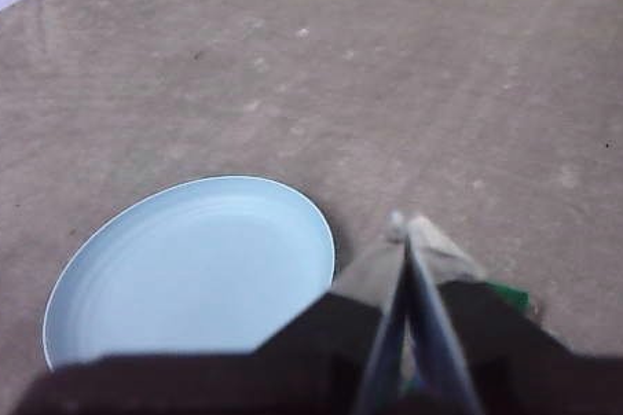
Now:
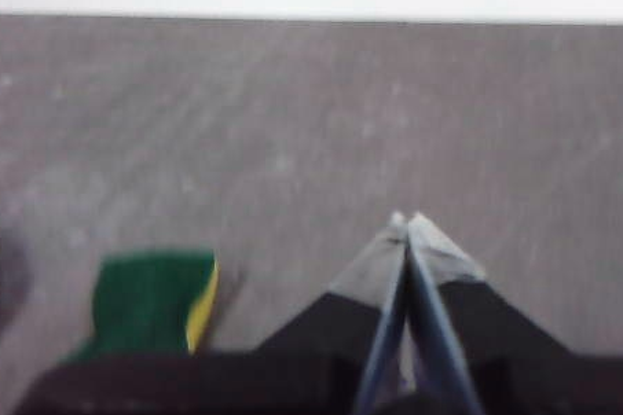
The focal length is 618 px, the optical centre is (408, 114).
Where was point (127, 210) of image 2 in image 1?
[426, 202]
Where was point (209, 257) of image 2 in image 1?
[522, 291]
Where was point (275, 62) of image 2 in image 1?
[550, 40]
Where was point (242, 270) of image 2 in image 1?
[541, 296]
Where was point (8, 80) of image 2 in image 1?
[305, 31]
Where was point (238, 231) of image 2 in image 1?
[532, 249]
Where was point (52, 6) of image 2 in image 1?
out of view
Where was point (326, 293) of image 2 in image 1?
on the gripper
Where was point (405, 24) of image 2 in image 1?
out of view
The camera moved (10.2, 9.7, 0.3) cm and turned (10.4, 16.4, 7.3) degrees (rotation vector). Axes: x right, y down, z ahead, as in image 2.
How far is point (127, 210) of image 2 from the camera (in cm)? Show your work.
In image 1: (426, 202)
Lens distortion: small
With the camera's turn undone = (426, 202) rotated by (-10.4, -16.4, -7.3) degrees = (262, 335)
Shift in x = 262 − 127 = 135 px
Pixels from centre = 262 − 408 = -146 px
Depth = (focal length × move right − pixels from centre × move ahead) / shift = (618 × 10.2 − (-146) × 0.3) / 135 = (6303.6 − (-43.8)) / 135 = 6347.4 / 135 = 47.0 cm
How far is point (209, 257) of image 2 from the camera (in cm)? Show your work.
In image 1: (522, 291)
Lens distortion: small
With the camera's turn undone = (522, 291) rotated by (-10.4, -16.4, -7.3) degrees = (376, 411)
Shift in x = 376 − 209 = 167 px
Pixels from centre = 376 − 408 = -32 px
Depth = (focal length × move right − pixels from centre × move ahead) / shift = (618 × 10.2 − (-32) × 0.3) / 167 = (6303.6 − (-9.6)) / 167 = 6313.2 / 167 = 37.8 cm
